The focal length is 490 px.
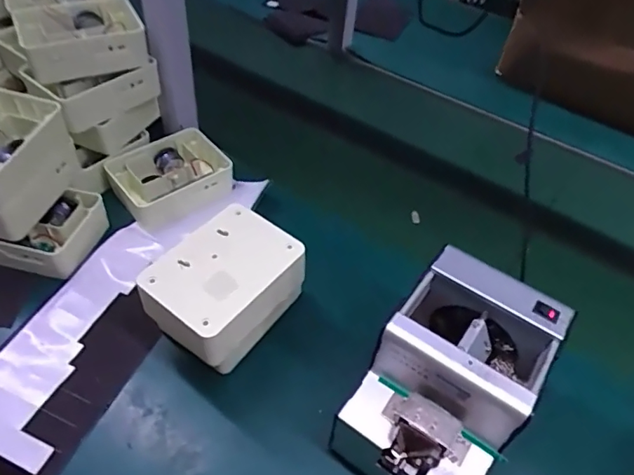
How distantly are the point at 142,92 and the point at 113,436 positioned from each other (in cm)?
42.1

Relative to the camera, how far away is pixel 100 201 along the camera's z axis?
613 mm

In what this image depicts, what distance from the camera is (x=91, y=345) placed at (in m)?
0.536

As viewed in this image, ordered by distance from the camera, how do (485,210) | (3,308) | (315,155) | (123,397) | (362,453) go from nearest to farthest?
(362,453)
(123,397)
(3,308)
(485,210)
(315,155)

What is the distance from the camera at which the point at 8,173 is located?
1.743 ft

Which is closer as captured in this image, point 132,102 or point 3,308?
point 3,308

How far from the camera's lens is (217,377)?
1.709ft

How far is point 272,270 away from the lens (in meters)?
0.464

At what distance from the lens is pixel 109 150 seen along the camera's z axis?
0.668m

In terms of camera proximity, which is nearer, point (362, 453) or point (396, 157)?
point (362, 453)

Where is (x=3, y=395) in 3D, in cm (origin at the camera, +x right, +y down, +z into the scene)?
(-30.2, 15.2, 47.6)

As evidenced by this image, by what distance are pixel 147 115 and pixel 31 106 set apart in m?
0.150

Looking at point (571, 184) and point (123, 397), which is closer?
point (123, 397)

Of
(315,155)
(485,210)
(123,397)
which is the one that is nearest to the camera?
(123,397)

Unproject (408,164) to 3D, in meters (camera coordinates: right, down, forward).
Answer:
(0.161, -0.129, 0.867)

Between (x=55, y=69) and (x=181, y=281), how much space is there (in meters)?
0.329

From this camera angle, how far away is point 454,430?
39.9 centimetres

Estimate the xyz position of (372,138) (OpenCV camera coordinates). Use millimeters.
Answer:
(97, -174, 869)

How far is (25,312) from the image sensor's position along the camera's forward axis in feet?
1.795

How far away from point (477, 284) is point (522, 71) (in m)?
0.745

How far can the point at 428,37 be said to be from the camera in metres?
1.018

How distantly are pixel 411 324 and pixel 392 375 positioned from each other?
0.055 m

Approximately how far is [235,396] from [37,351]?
0.212m
